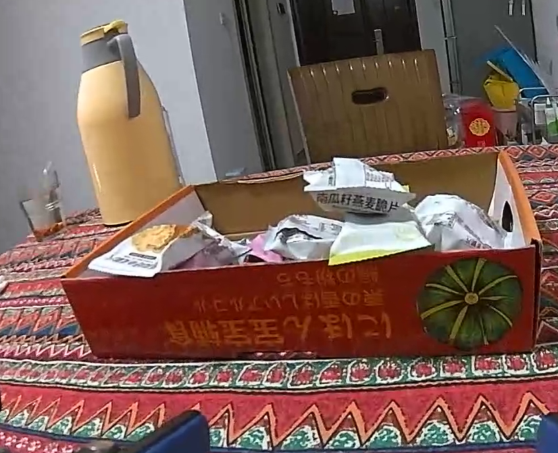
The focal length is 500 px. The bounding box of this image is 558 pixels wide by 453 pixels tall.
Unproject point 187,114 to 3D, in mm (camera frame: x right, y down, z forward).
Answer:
(-571, -686, 2999)

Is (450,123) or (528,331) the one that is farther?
(450,123)

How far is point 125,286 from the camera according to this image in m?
0.331

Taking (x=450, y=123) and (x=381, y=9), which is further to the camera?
(x=381, y=9)

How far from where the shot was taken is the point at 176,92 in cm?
296.1

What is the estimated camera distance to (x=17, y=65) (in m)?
3.119

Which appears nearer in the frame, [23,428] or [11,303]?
[23,428]

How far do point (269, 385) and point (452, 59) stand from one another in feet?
10.116

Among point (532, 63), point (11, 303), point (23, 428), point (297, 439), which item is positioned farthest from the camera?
point (532, 63)

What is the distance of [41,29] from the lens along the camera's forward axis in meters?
2.990

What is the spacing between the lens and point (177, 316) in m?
0.327

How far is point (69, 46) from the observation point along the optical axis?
2.993 m

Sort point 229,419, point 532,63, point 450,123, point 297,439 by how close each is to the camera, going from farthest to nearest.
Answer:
point 532,63 > point 450,123 > point 229,419 > point 297,439

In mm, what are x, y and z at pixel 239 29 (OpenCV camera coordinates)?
(-347, -1503, 3638)

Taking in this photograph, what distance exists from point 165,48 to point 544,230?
2855mm

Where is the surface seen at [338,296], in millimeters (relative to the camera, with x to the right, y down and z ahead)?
(33, 40, 283)

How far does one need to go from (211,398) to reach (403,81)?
45.71 inches

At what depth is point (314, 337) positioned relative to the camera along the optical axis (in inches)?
11.84

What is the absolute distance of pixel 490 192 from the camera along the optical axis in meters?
0.450

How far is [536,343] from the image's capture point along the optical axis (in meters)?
0.268

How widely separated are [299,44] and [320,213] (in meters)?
4.703

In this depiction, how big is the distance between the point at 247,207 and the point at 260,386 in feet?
0.897

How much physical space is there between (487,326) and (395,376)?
6.0cm
